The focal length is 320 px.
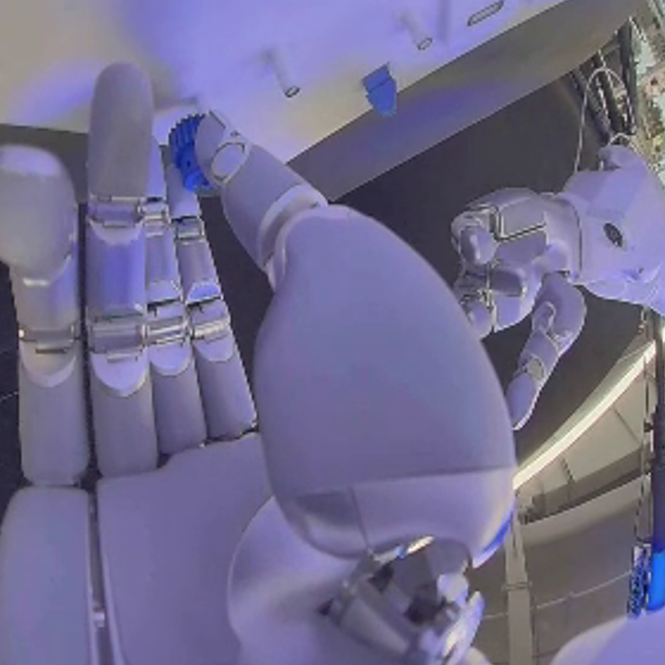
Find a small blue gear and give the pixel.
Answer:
(188,143)

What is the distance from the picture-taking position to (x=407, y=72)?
0.213 meters

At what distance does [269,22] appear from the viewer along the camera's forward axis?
0.103 m

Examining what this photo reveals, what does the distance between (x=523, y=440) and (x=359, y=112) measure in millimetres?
1337

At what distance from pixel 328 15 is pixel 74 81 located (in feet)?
0.366

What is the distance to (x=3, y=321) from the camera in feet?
1.380

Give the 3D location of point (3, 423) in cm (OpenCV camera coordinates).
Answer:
(-59.9, 18.3, 39.6)

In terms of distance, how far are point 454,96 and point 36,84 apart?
39.6cm

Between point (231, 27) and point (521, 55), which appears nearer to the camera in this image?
point (231, 27)

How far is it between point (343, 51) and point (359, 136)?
186 millimetres

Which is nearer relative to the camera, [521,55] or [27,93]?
[27,93]

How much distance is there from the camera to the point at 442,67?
231mm

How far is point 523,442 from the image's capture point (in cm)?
122.6

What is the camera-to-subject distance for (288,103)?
7.16 inches

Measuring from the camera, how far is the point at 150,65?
9.1cm

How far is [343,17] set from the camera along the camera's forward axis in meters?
0.121

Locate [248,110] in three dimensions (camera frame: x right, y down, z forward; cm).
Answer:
(-4.8, -10.5, 16.6)

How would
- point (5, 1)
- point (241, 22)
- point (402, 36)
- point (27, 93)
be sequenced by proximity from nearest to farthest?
point (5, 1), point (27, 93), point (241, 22), point (402, 36)
